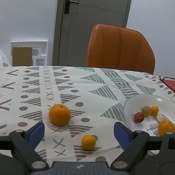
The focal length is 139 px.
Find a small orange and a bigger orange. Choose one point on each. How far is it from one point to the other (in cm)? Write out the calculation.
Small orange: pixel (88, 141), depth ≈ 21.7 cm
Bigger orange: pixel (59, 117), depth ≈ 25.1 cm
Offset across the image ≈ 6.2 cm
Depth offset = 25.1 - 21.7 = 3.4 cm
Distance = √(offset across the image² + depth offset²) = √(6.2² + 3.4²) = 7.1 cm
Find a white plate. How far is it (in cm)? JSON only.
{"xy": [173, 105], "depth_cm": 31.2}
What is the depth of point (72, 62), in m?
1.75
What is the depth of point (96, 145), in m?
0.23
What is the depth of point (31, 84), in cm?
36.8
